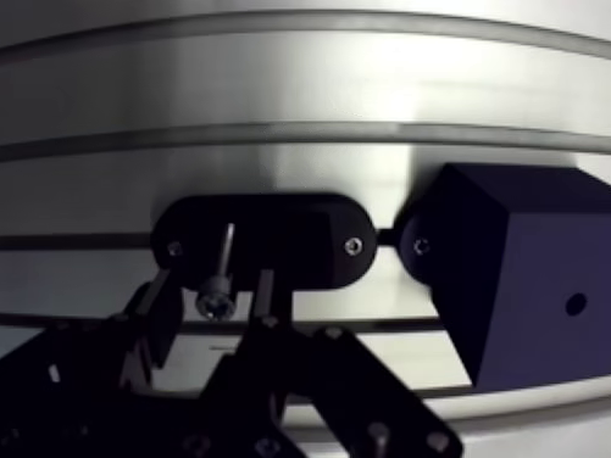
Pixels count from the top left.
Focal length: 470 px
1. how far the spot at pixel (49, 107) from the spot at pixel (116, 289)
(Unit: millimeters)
In the real scene, the spot at pixel (49, 107) and the spot at pixel (116, 289) are separated by 99 mm, point to point.
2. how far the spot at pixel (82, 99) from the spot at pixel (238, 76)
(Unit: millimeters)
In the real scene, the spot at pixel (82, 99) and the spot at pixel (238, 76) are separated by 75 mm, point to point.
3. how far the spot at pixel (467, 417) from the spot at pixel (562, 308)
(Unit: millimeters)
In the real scene, the spot at pixel (467, 417) and the spot at pixel (562, 308) are separated by 142 mm, point to point.
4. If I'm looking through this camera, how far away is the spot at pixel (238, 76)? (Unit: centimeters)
The spot at pixel (238, 76) appears at a camera distance of 19 cm.
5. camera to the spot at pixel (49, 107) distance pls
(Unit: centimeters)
Along the camera's viewing axis, the spot at pixel (49, 107) is 19 cm out.
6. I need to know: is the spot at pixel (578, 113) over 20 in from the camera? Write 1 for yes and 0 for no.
0
